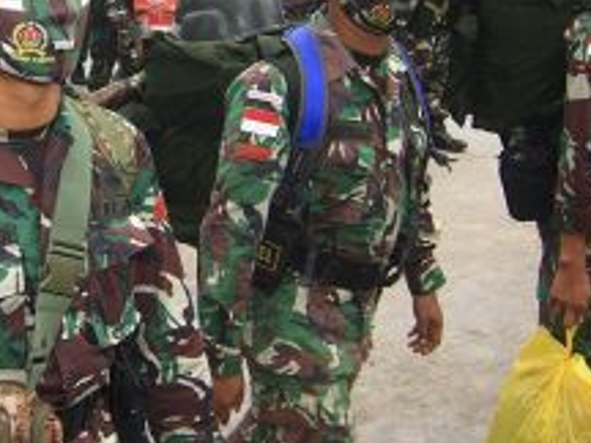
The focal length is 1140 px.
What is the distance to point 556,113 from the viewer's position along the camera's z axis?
12.8 ft

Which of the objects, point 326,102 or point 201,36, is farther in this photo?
point 201,36

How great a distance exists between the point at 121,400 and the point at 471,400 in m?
2.79

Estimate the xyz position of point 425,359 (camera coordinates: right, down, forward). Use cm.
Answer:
(57, 62, 521)

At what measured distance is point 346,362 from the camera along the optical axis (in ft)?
9.42

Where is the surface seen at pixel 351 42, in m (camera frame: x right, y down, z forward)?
(0.13, -0.45, 2.92)

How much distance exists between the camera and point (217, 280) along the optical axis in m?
2.66

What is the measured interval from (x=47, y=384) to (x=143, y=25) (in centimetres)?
559

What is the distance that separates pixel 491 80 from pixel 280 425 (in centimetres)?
155

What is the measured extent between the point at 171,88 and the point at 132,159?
1063 millimetres

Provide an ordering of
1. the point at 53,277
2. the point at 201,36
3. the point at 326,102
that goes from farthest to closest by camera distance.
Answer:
the point at 201,36
the point at 326,102
the point at 53,277

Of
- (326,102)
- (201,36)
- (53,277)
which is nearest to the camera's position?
(53,277)

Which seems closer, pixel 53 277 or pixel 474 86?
pixel 53 277

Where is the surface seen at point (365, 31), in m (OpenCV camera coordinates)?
(0.17, -0.47, 2.91)

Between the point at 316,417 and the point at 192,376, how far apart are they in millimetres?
578

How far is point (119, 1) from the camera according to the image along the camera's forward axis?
27.7ft

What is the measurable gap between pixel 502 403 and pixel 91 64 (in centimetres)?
728

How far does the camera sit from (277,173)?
106 inches

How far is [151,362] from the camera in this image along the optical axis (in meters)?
2.30

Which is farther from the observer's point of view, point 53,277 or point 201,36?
point 201,36

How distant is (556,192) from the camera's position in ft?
12.4

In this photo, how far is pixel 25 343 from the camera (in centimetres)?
201

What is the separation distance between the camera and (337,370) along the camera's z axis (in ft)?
9.32
